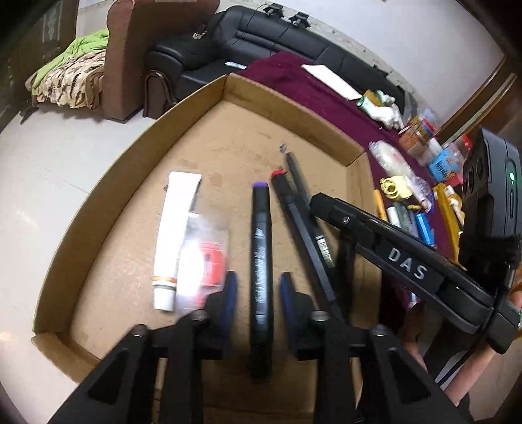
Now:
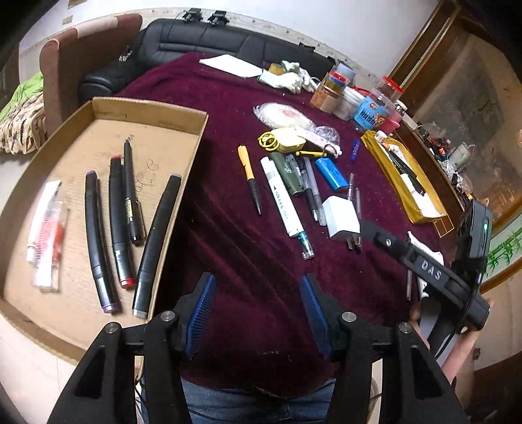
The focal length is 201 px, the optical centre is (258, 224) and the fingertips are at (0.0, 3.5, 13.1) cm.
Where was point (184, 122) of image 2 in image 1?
[338, 149]
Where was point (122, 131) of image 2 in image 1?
[270, 132]
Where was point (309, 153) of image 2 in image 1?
[413, 207]
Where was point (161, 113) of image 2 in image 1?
[319, 129]
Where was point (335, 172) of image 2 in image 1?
[428, 230]
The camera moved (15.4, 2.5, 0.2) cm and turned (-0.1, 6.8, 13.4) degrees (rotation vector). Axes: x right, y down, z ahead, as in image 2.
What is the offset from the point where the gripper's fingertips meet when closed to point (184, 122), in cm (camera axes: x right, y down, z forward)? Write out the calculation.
Match in image 1: (338, 149)
Lens distortion: too large to triangulate
Estimated depth: about 24.1 cm
Right of the camera: about -10.3 cm
Down from the camera: about -14.3 cm
From the fingertips = (right, down, depth) - fingertips = (-10.3, -14.3, 24.1) - (0.0, 3.5, 13.1) = (-10.3, -17.8, 11.0) cm
Between the fingers? no
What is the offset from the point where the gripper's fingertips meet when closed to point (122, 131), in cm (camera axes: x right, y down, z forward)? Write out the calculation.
Match in image 1: (270, 132)
Lens distortion: too large to triangulate
Estimated depth: about 21.3 cm
Right of the camera: about -19.2 cm
Down from the camera: about -13.2 cm
From the fingertips = (right, down, depth) - fingertips = (-19.2, -13.2, 21.3) - (0.0, 3.5, 13.1) = (-19.2, -16.7, 8.2) cm
Between the fingers? no
